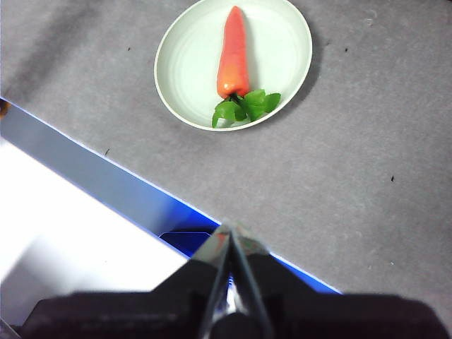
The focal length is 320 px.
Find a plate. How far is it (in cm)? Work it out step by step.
Pixel: (278, 34)
Edges: (154, 65), (308, 65)
Apparent size = 308 - 154 = 154 px
Real size ≈ 19.7 cm
Distance = focal length * real size / apparent size = 320 * 19.7 / 154 = 40.9 cm
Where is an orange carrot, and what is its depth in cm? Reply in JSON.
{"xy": [233, 80], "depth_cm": 36.0}
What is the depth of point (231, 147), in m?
0.384
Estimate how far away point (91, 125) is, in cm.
43.8
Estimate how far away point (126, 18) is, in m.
0.476
